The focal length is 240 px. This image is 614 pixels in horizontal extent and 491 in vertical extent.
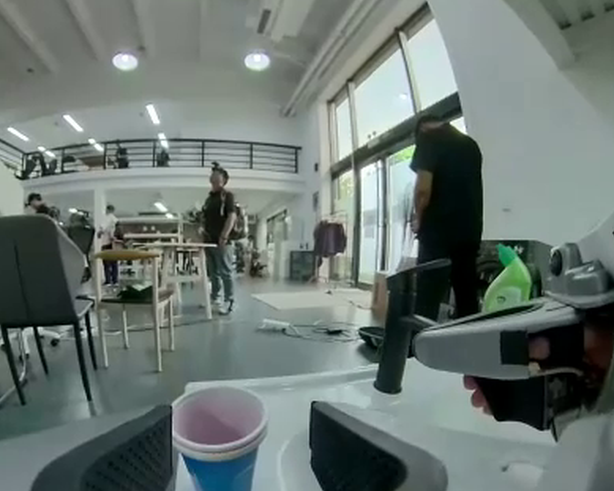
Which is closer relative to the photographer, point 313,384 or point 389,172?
point 313,384

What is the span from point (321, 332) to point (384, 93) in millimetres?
4075

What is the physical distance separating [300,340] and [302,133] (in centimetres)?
580.9

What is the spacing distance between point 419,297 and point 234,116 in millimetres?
6339

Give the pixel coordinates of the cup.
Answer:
(218, 449)

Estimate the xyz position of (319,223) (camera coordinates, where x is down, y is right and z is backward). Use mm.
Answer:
(-457, 264, -5043)

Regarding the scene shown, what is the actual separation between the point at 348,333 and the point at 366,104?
425.7 centimetres

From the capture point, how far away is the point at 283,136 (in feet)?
20.607

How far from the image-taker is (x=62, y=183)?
12.519ft

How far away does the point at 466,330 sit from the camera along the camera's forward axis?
130mm

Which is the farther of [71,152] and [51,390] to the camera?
[71,152]

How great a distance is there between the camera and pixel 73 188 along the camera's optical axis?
3.937 metres

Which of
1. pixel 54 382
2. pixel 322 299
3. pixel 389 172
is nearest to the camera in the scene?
pixel 54 382

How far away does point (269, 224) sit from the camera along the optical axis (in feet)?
22.762

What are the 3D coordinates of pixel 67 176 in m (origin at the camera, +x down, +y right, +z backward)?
(-1.951, -5.459, -3.839)

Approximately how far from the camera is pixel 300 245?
6.133m

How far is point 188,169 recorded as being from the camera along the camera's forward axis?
506.0 centimetres

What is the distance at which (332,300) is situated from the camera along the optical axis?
11.365ft
